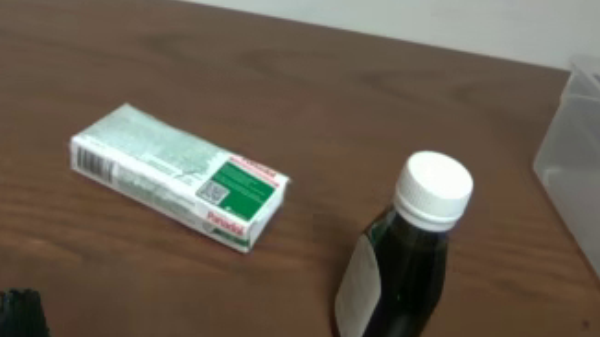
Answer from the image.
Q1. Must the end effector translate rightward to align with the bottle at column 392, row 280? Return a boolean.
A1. true

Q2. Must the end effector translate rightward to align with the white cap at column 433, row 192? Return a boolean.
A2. true

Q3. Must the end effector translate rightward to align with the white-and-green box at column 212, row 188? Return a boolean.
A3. false

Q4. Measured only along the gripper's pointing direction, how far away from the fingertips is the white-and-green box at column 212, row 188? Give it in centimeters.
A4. around 21 cm

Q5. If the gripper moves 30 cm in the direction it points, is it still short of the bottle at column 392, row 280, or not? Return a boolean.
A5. false

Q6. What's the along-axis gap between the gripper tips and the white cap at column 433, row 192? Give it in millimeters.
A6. around 131 mm

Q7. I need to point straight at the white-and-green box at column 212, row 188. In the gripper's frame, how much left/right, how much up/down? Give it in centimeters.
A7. left 6 cm, then down 12 cm

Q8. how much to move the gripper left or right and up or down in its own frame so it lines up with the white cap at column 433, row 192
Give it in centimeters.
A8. right 5 cm, then down 7 cm

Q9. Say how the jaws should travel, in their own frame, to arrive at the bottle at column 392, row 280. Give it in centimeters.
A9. right 3 cm, then down 11 cm, then forward 13 cm

